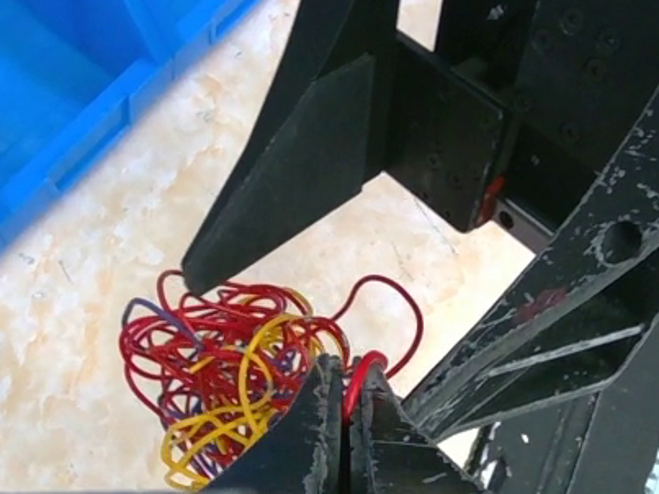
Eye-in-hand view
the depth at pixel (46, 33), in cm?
50.2 centimeters

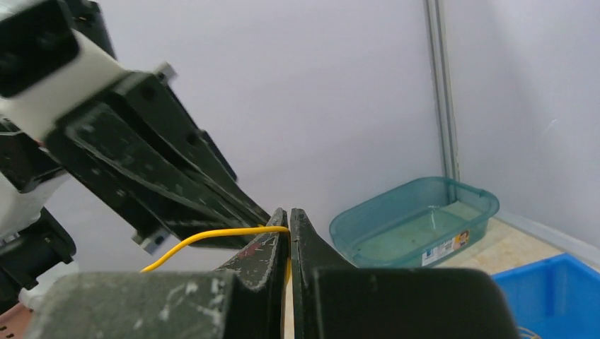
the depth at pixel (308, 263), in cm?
7.9 centimeters

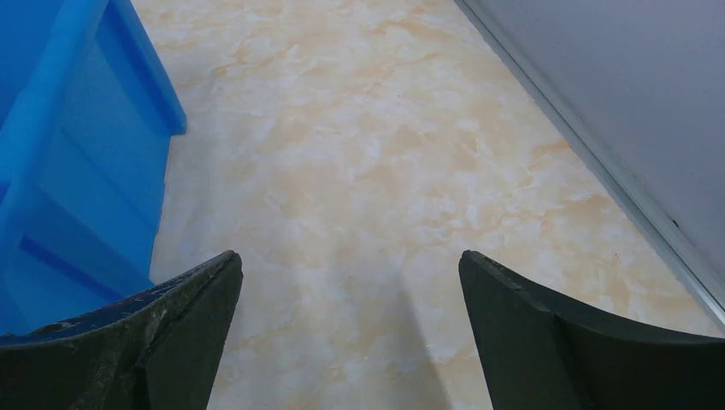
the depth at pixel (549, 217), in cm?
24.2 centimeters

